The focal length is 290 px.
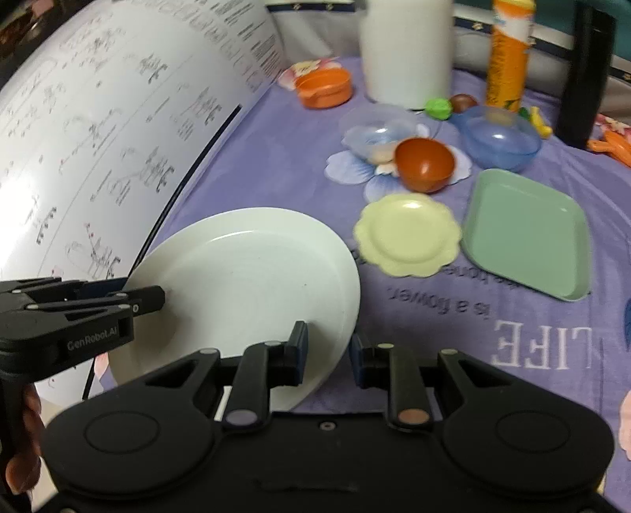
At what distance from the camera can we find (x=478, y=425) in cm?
4.8

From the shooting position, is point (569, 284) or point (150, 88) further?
point (150, 88)

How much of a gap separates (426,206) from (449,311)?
10.7 centimetres

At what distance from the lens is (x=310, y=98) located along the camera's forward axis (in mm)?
395

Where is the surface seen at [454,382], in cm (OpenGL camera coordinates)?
(3.4, -3.2, -6.8)

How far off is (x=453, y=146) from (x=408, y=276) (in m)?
0.200

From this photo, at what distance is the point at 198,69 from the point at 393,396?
50.3 centimetres

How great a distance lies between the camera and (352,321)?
0.149 m

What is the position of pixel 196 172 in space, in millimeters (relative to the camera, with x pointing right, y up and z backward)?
(-198, 134, -401)

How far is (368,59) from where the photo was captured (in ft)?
1.154

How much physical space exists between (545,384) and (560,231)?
0.534 feet

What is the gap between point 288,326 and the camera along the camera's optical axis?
166mm

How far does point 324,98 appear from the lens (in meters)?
0.394

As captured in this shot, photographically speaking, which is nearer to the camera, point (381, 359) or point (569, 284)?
point (381, 359)

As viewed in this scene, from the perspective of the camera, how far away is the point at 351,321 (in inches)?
5.89

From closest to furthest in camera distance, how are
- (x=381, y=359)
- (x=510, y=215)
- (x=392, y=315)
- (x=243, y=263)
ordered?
(x=381, y=359), (x=243, y=263), (x=392, y=315), (x=510, y=215)

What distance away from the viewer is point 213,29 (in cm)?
35.8

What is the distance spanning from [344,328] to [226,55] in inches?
19.46

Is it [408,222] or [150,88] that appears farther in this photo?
[150,88]

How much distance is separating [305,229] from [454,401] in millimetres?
153

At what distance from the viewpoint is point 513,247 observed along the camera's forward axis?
236 millimetres

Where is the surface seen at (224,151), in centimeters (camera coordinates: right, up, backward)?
(-14.8, 15.8, -38.6)

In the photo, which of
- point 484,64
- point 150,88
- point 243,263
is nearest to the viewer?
point 243,263
